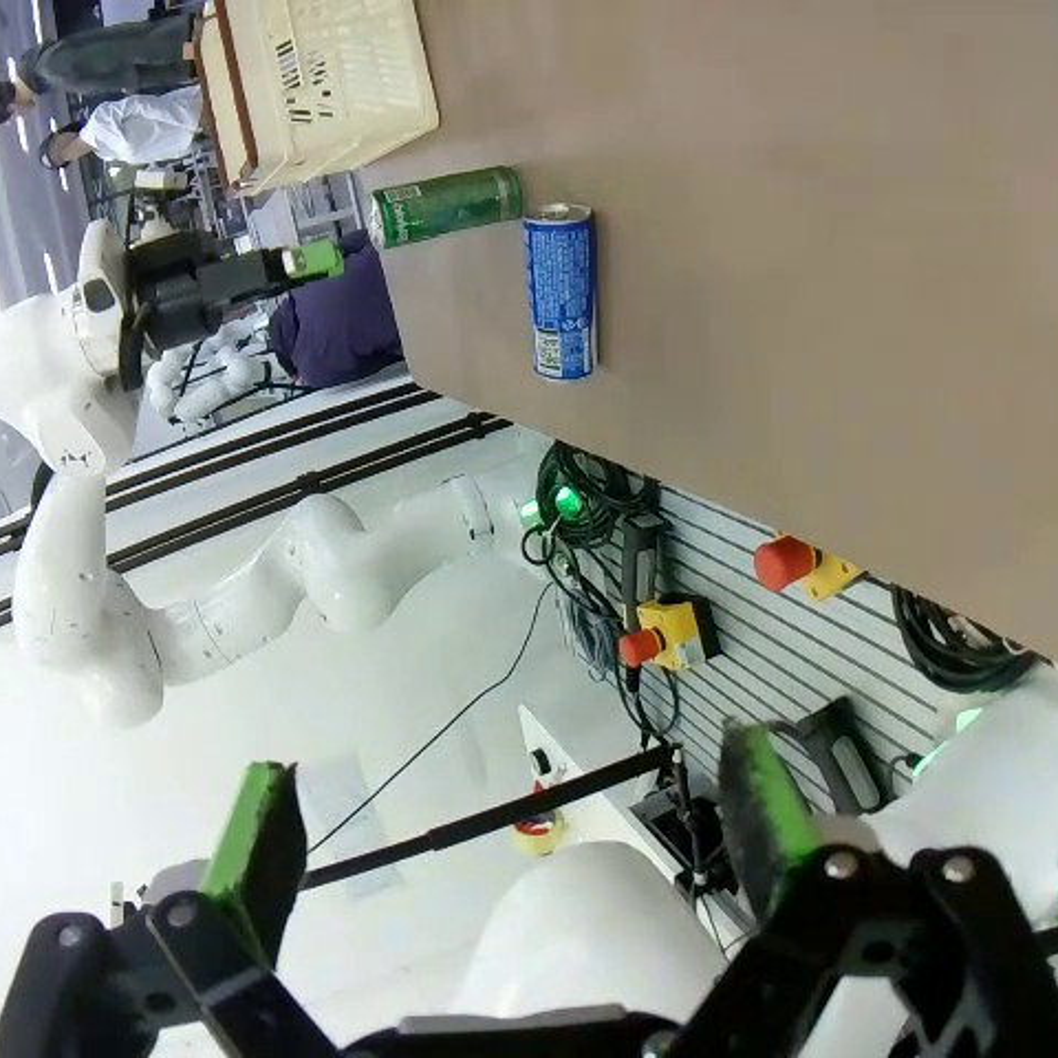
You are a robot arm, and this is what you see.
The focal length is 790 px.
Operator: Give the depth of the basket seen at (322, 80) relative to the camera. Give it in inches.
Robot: Seen from the camera, the basket seen at (322, 80) lies at a depth of 27.1in.
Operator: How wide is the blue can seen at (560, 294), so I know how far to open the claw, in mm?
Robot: The width of the blue can seen at (560, 294) is 51mm.
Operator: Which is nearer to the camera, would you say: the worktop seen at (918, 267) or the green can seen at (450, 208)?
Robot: The worktop seen at (918, 267) and the green can seen at (450, 208) differ in depth, and the closer of them is the worktop.
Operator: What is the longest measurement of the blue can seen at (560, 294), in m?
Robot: Judging from the image, the blue can seen at (560, 294) is about 0.140m long.
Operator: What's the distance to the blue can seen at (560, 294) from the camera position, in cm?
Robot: The blue can seen at (560, 294) is at a depth of 58.0cm.
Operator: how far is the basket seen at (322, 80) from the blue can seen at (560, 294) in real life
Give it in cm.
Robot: The actual distance between the blue can seen at (560, 294) and the basket seen at (322, 80) is close to 37.4cm.
